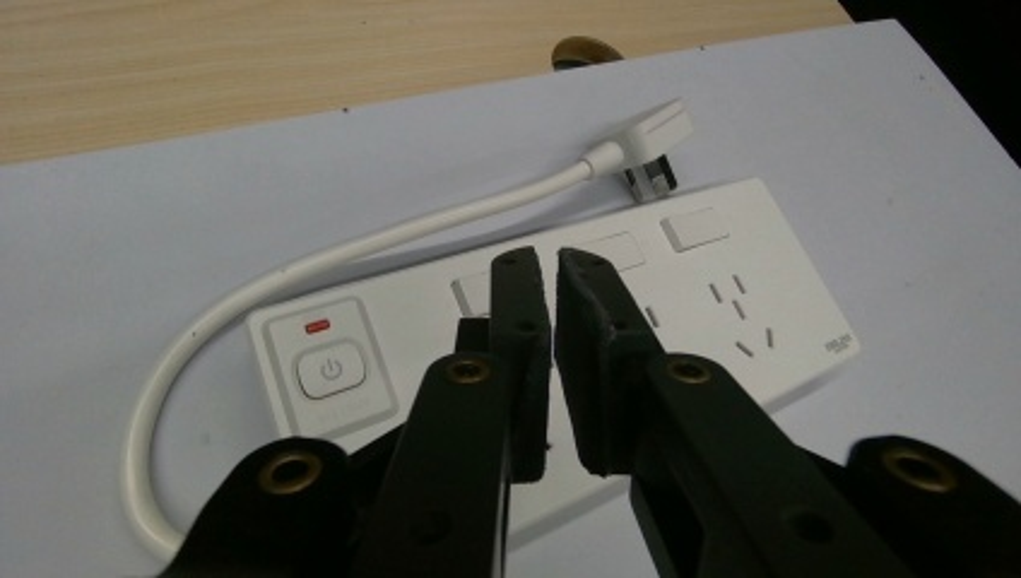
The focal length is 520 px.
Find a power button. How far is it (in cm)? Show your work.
Position in the image: (331, 369)
Endpoints: (300, 379), (361, 359)
Size in the image = √((361 - 300)² + (379 - 359)²) = 64 px
True size ≈ 1.7 cm
Distance = focal length × true size / size in the image = 520 × 1.7 / 64 = 13.8 cm
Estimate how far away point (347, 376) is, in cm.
14.8
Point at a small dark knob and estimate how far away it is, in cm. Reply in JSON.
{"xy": [586, 51], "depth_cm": 30.7}
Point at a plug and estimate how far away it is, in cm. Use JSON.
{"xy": [651, 133], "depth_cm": 20.7}
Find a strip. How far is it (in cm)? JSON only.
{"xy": [723, 290], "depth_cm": 20.0}
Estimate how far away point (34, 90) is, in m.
0.202
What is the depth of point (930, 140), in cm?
32.1
